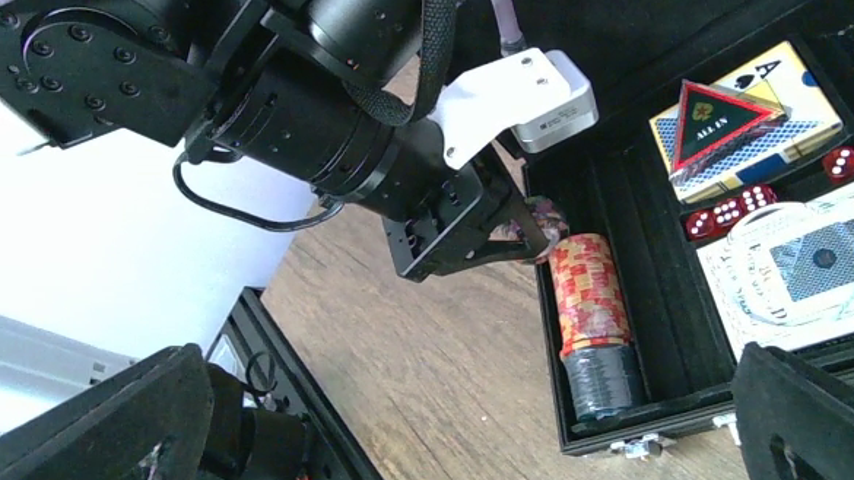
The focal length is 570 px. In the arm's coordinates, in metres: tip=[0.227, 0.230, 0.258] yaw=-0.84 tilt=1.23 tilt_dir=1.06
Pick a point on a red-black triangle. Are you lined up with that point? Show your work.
Red-black triangle: pixel (710, 124)
Going straight down, the gripper lands: below the picture
Offset right in the picture ≈ 0.004 m
Offset up in the picture ≈ 0.194 m
Picture right, in the arm's axes = (cos(yaw), sin(yaw)) = (cos(-0.84), sin(-0.84)) = (0.667, -0.745)
Picture up, in the arm's axes = (-sin(yaw), cos(yaw)) = (0.745, 0.667)
Move = offset right * picture right + offset up * picture up = 0.004 * (0.667, -0.745) + 0.194 * (0.745, 0.667) = (0.147, 0.126) m
Target = tip + move = (0.227, 0.230) + (0.147, 0.126) = (0.374, 0.356) m
Length of the move = sqrt(0.147^2 + 0.126^2) = 0.194 m
Lined up (within 0.02 m)? 0.194 >= 0.02, so no
